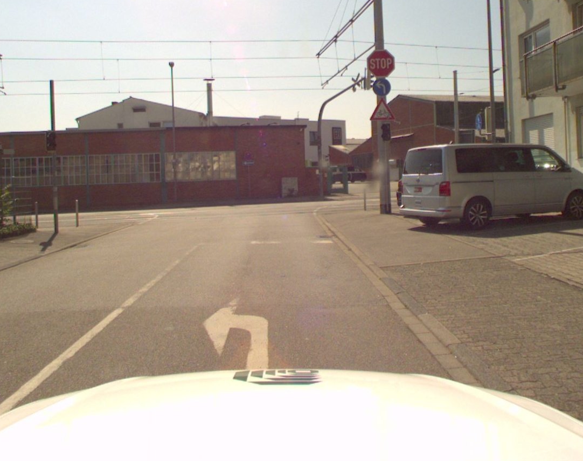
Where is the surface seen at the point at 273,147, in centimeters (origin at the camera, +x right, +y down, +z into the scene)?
(-143, -591, 3687)

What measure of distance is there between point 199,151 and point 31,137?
37.3 ft

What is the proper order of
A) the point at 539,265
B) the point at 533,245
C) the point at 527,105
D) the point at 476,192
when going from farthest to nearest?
the point at 527,105 → the point at 476,192 → the point at 533,245 → the point at 539,265

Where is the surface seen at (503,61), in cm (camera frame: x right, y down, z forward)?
(732, -582, 1800)

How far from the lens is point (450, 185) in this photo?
11.6 metres

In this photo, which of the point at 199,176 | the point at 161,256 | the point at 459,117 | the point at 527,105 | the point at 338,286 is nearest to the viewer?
the point at 338,286

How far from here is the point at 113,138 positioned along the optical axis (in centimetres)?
3467

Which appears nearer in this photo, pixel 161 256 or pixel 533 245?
pixel 533 245

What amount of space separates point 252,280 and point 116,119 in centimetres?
4758

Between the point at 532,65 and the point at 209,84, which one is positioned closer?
the point at 532,65

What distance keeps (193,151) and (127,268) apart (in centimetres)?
2762

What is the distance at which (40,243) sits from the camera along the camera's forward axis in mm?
12644

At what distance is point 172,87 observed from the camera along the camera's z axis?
3426 centimetres

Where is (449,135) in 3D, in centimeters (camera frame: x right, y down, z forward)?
(1380, -842, 4632)

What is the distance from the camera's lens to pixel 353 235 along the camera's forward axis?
1278cm

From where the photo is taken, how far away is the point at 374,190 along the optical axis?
42.2 metres

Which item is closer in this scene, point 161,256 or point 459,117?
point 161,256

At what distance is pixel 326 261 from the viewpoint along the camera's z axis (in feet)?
30.1

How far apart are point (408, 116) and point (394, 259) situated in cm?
4585

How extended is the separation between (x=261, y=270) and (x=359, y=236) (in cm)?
437

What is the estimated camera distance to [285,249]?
11.0m

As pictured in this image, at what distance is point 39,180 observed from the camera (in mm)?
34912

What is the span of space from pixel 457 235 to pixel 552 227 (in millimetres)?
2212
